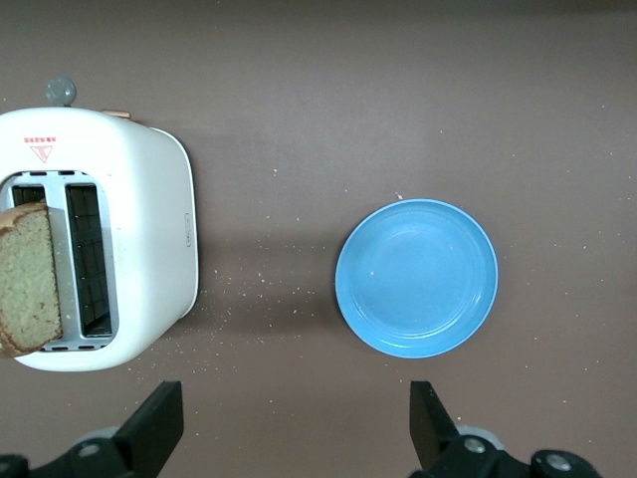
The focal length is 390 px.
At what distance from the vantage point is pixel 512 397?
52.2 cm

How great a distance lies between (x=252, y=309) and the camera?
49.0cm

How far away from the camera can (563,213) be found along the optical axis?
1.601 feet

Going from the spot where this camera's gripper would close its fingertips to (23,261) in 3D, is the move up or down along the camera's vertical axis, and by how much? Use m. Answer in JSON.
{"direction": "up", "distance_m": 0.049}

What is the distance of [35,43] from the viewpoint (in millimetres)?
434

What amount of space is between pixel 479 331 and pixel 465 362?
0.05 m

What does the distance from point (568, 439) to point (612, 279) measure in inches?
9.16

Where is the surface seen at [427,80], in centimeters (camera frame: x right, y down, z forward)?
(12.6, -19.4, 45.8)

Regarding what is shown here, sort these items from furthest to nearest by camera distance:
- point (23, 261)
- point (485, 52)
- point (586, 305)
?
point (586, 305) → point (485, 52) → point (23, 261)

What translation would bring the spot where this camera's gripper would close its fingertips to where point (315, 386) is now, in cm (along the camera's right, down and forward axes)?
(0.1, 12.8, 34.5)

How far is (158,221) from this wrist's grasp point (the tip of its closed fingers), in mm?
241

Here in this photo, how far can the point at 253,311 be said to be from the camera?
0.49 metres

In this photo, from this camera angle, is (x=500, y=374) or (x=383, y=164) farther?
(x=500, y=374)

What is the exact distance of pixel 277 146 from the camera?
462mm

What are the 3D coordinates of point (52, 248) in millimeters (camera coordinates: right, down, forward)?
(-222, 4, 315)

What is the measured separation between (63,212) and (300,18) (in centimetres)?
32.6

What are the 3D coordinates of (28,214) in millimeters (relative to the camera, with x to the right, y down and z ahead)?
(-222, -22, 289)

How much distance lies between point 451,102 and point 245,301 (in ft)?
1.15

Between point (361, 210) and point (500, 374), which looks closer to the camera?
point (361, 210)

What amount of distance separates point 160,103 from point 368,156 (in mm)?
253

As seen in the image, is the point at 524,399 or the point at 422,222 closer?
the point at 422,222

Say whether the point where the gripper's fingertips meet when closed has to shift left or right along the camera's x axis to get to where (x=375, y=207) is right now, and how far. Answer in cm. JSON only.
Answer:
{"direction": "right", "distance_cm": 7.7}

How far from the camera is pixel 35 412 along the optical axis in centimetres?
49.9

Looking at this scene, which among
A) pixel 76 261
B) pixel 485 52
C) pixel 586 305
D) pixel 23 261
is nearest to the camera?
pixel 23 261

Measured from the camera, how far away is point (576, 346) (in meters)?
0.52

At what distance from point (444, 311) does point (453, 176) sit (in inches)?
6.67

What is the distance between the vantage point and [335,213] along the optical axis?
477mm
